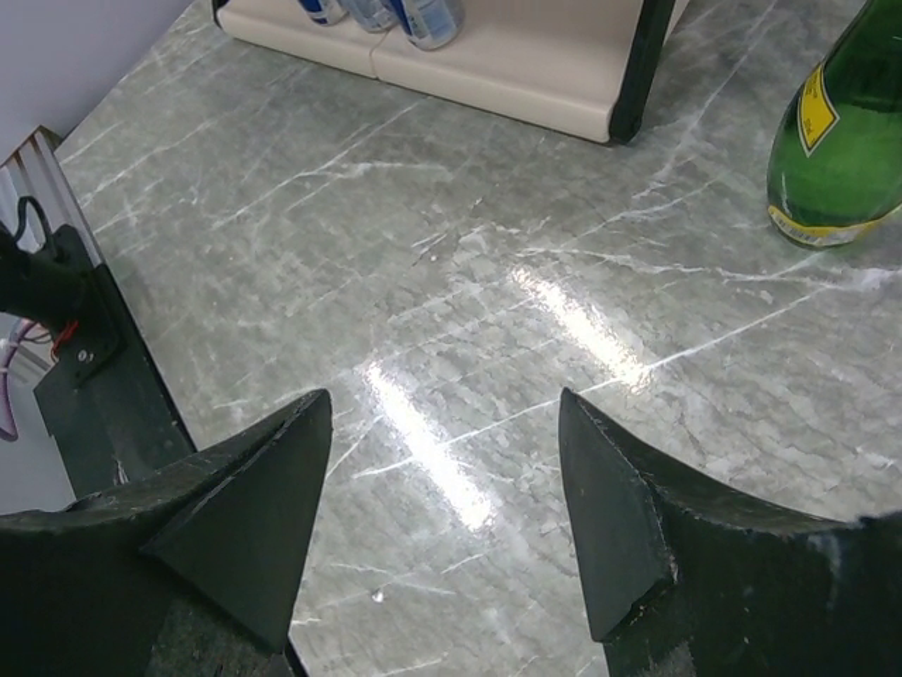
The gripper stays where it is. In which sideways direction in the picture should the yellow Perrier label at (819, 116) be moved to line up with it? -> left
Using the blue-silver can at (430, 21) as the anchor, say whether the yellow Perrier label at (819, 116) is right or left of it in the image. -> right
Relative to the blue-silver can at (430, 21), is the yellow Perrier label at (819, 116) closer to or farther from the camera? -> closer
